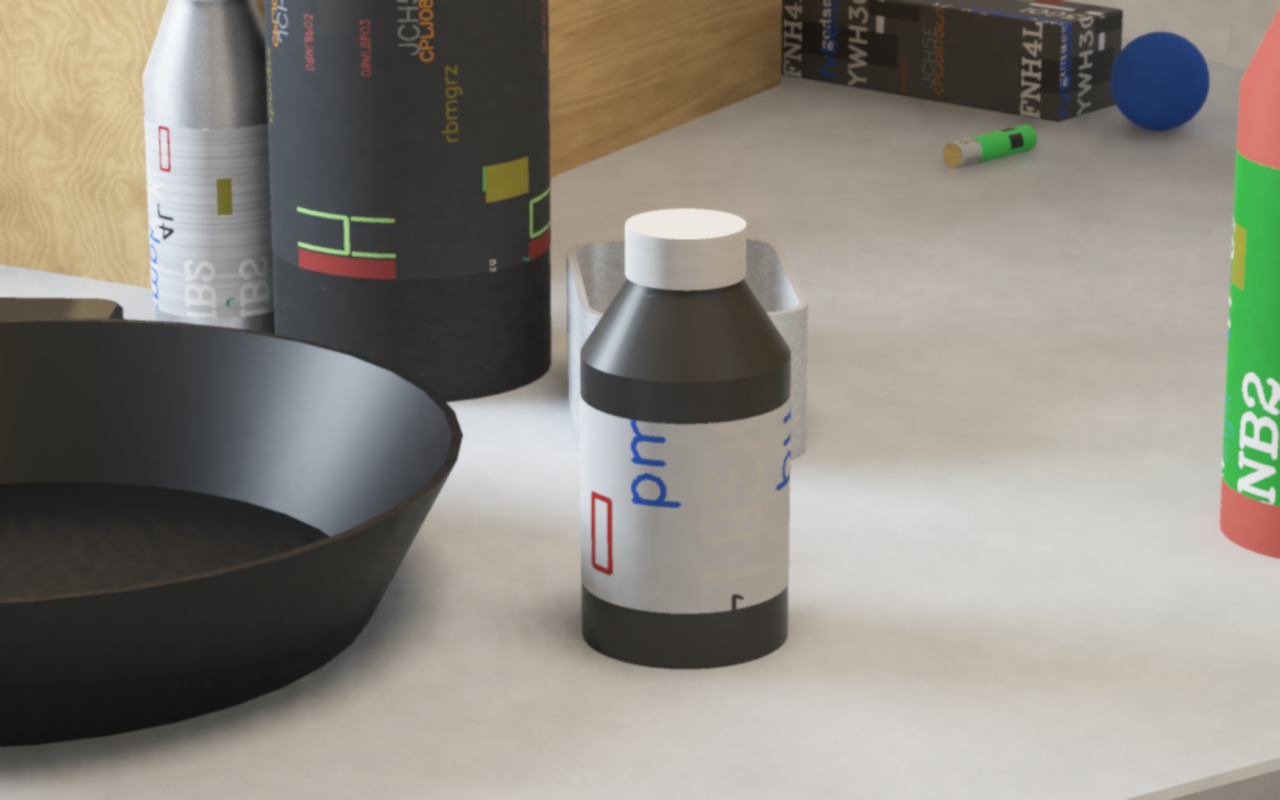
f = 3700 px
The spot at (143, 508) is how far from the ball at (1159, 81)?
Roughly 58.1 centimetres.
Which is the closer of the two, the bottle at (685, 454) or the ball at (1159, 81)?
The bottle.
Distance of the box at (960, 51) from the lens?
Roughly 153.6 centimetres.
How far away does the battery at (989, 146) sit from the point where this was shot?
Roughly 144.1 centimetres.
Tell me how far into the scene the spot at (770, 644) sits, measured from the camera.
Roughly 93.7 centimetres.
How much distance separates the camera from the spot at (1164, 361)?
Roughly 118.5 centimetres.
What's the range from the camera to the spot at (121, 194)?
Roughly 126.7 centimetres.
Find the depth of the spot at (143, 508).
Roughly 103.5 centimetres.
